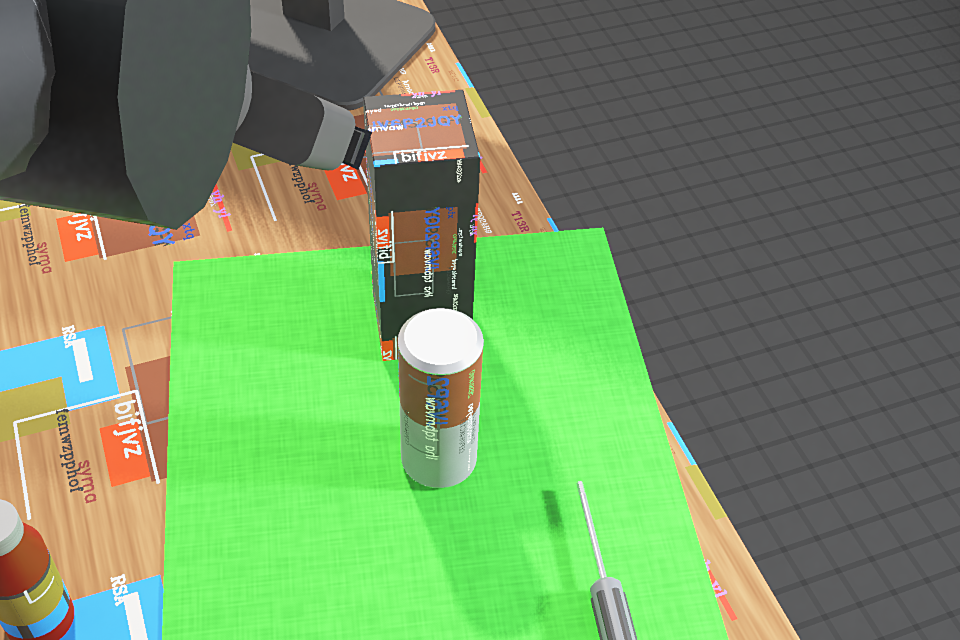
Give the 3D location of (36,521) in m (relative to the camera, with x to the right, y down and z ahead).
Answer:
(-0.296, 0.134, 0.789)

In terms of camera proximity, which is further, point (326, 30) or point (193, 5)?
point (326, 30)

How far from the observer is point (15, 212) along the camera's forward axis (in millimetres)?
979

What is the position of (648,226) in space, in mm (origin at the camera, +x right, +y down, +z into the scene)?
(318, -177, 2234)

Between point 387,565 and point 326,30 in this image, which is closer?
point 387,565

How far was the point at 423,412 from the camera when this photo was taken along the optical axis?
748mm

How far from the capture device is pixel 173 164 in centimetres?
32.6

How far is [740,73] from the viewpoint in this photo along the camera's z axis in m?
2.555

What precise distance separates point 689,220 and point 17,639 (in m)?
1.715

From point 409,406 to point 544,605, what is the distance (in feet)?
0.508

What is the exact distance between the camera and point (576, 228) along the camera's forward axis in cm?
222.3

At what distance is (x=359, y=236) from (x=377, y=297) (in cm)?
12.5

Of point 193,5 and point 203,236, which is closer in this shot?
point 193,5

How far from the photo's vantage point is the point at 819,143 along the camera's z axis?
2411 mm

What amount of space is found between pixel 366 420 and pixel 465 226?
163 millimetres

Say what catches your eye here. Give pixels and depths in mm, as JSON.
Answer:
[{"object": "can", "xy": [439, 396], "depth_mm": 733}]

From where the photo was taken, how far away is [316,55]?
43.98 inches

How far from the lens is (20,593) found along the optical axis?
0.681m
